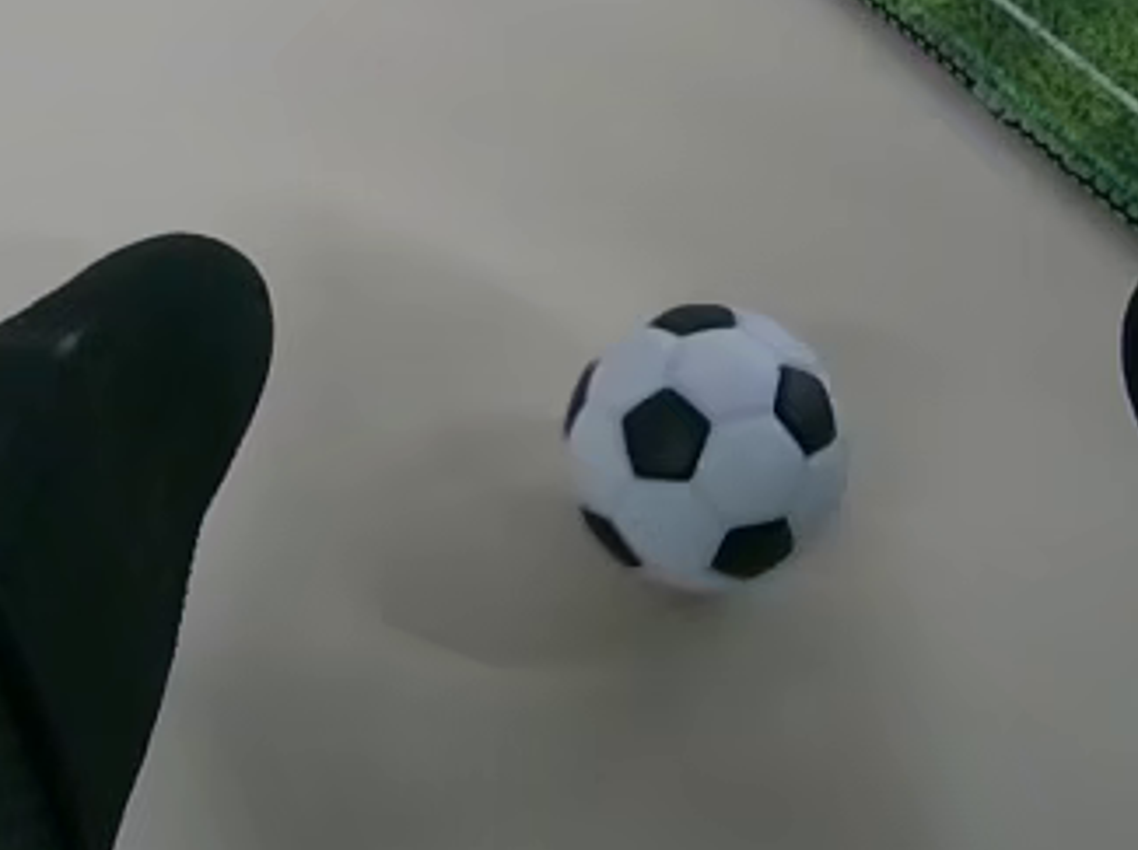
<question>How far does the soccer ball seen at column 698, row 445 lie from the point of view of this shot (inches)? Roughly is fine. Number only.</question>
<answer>4</answer>
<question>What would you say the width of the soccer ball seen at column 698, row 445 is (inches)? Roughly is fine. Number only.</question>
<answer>1</answer>
